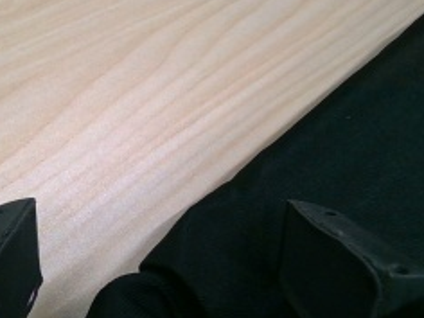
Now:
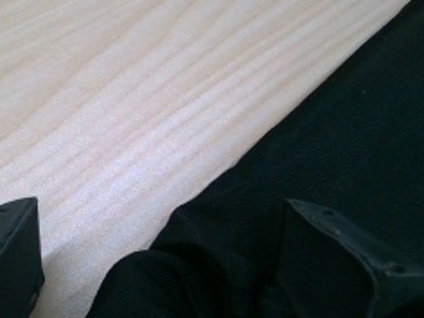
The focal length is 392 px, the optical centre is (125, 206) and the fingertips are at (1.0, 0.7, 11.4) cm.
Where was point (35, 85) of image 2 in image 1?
[42, 102]
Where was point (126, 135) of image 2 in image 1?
[129, 156]
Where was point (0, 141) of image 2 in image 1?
[10, 156]
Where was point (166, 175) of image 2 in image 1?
[165, 195]
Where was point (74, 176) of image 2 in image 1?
[80, 194]
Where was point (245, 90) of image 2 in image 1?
[237, 117]
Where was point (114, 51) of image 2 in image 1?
[116, 74]
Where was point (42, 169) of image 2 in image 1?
[50, 186]
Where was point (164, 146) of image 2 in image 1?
[163, 168]
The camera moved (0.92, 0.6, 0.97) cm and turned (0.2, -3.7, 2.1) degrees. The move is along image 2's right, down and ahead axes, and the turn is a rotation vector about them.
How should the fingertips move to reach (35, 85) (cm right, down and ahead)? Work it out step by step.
Same point in image 1: (42, 102)
Lens distortion: small
With the camera's turn undone = (42, 102) rotated by (-0.2, 3.7, -2.1) degrees = (65, 107)
Disparity in x = 65 - 35 = 30 px
Pixels from centre = 65 - 125 = -60 px
Depth = (focal length * move right - pixels from centre * move ahead) / disparity = (392 * 0.92 - (-60) * 0.97) / 30 = (360.64 - (-58.2)) / 30 = 418.84 / 30 = 14.0 cm
Right of the camera = (x - centre x) * depth / focal length = (35 - 125) * 14.0 / 392 = -3.2 cm
Down from the camera = (y - centre y) * depth / focal length = (85 - 206) * 14.0 / 392 = -4.3 cm
Offset = (right, down, depth) - fingertips = (-3.2, -4.3, 14.0) - (1.0, 0.7, 11.4) = (-4.2, -5.0, 2.6) cm
If I closed now, would that point be between the fingertips? no
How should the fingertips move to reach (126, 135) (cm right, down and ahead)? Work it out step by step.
Same point in image 1: (129, 156)
Lens distortion: small
With the camera's turn undone = (129, 156) rotated by (-0.2, 3.7, -2.1) degrees = (153, 157)
Disparity in x = 153 - 126 = 27 px
Pixels from centre = 153 - 125 = 28 px
Depth = (focal length * move right - pixels from centre * move ahead) / disparity = (392 * 0.92 - 28 * 0.97) / 27 = (360.64 - 27.16) / 27 = 333.48 / 27 = 12.4 cm
Right of the camera = (x - centre x) * depth / focal length = (126 - 125) * 12.4 / 392 = 0.0 cm
Down from the camera = (y - centre y) * depth / focal length = (135 - 206) * 12.4 / 392 = -2.2 cm
Offset = (right, down, depth) - fingertips = (0.0, -2.2, 12.4) - (1.0, 0.7, 11.4) = (-1.0, -2.9, 1.0) cm
If I closed now, would that point be between the fingertips? no
